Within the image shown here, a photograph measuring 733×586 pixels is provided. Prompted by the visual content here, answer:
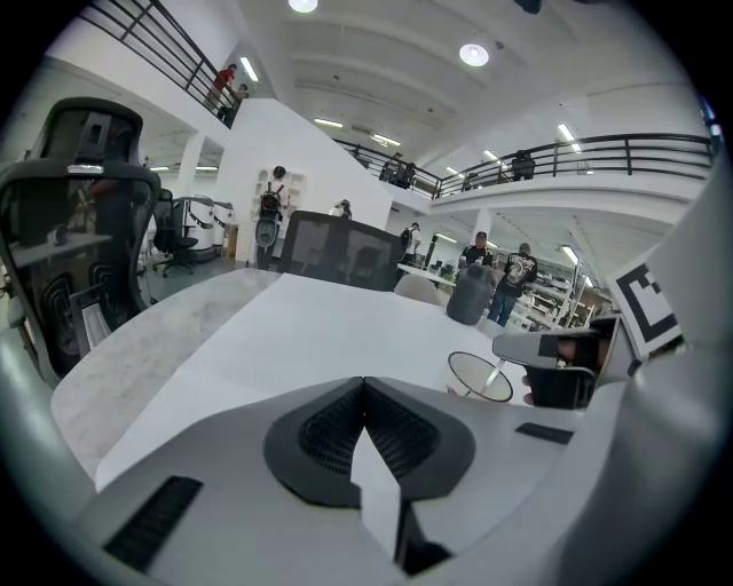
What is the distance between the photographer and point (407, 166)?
4071 mm

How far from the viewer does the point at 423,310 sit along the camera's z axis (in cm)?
59.5

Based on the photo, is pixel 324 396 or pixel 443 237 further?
pixel 443 237

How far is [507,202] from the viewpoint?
216.8 centimetres

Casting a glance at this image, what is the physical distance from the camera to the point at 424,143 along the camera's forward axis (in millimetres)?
4196

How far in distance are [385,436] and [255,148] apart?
4.162 meters

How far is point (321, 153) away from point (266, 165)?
104.9 cm

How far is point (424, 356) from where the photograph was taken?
30.5 centimetres

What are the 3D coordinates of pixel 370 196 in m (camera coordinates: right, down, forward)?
(0.147, -1.976, 3.139)

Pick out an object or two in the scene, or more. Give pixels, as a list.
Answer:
- cup [479, 374]

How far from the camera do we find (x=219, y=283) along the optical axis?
35.9cm

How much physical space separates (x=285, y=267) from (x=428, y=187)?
212.20 inches

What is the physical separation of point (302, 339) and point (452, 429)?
244 mm

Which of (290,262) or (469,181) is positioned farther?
(469,181)

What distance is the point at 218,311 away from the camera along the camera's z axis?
256mm

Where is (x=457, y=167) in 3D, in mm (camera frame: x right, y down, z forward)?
(3002, -4086, 4347)

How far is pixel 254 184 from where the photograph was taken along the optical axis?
2.584m

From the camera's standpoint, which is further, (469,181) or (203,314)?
(469,181)
